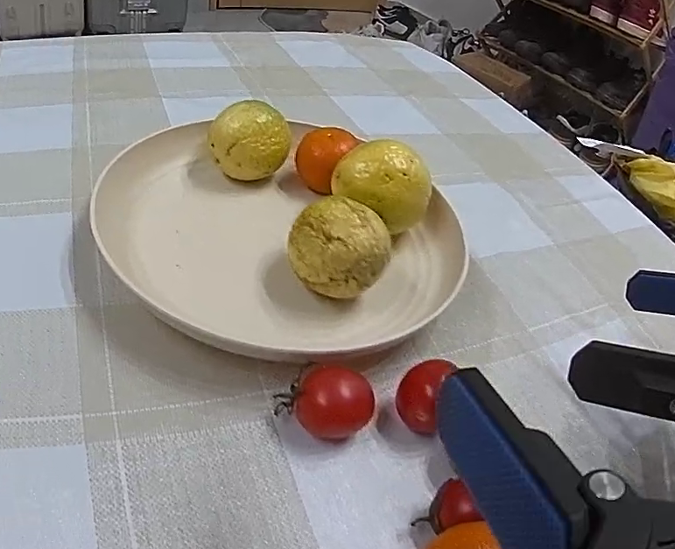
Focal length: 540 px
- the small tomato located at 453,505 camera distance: 0.196 metres
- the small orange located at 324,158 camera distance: 0.351 metres
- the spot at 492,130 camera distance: 0.538 metres
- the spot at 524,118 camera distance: 0.594 metres
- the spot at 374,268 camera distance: 0.276 metres
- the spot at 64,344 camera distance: 0.232 metres
